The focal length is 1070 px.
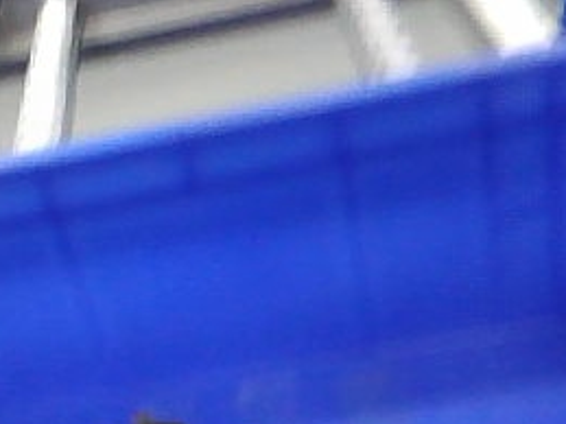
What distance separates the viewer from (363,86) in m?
0.494

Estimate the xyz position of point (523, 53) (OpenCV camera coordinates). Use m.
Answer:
(0.103, -0.069, 0.496)

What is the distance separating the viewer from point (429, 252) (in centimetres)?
54.0

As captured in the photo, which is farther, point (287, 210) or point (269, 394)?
point (269, 394)

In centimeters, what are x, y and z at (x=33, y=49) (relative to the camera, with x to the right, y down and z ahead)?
(-24.1, -16.0, 102.9)

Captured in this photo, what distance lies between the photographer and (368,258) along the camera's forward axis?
53.8 centimetres

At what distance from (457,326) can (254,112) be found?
165 millimetres

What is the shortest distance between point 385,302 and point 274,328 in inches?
2.25

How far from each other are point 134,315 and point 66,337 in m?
0.039

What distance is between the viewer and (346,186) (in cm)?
51.2

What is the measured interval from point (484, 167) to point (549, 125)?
3.3 centimetres

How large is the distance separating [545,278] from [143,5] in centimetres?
70.4

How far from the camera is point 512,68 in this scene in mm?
490

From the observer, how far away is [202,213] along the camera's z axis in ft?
1.676

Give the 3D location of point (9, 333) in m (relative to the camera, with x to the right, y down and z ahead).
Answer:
(-0.140, 0.063, 0.543)

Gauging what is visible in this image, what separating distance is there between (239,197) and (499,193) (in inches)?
4.76

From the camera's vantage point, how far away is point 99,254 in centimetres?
51.8

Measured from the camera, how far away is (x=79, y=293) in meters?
0.532

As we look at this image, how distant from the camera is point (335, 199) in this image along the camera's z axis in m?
0.515
